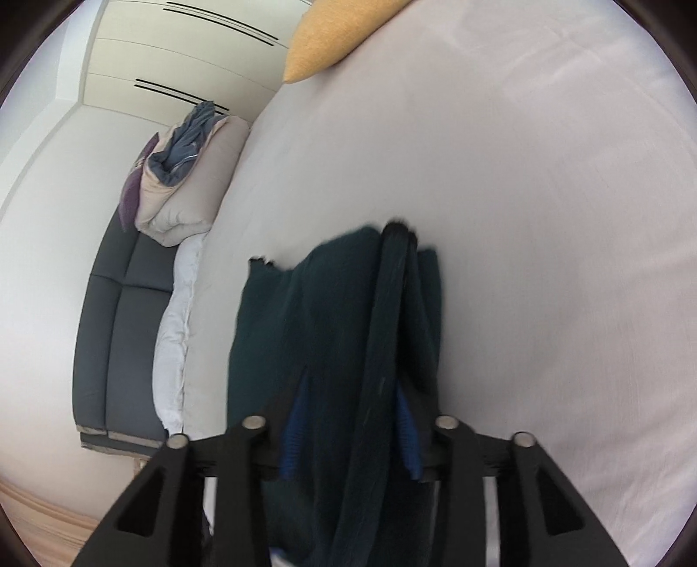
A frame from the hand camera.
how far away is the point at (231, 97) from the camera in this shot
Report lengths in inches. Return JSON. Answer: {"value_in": 63.5}
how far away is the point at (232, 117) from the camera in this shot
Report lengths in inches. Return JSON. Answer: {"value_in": 40.8}
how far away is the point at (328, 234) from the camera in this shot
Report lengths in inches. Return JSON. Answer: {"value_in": 9.0}
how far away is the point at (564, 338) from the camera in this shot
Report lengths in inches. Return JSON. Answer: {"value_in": 3.0}
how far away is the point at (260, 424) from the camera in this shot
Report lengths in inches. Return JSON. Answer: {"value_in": 2.9}
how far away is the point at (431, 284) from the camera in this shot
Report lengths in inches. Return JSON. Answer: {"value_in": 4.9}
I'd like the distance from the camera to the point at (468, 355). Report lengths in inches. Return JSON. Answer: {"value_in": 4.3}
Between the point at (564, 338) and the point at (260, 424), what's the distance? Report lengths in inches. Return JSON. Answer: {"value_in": 4.3}
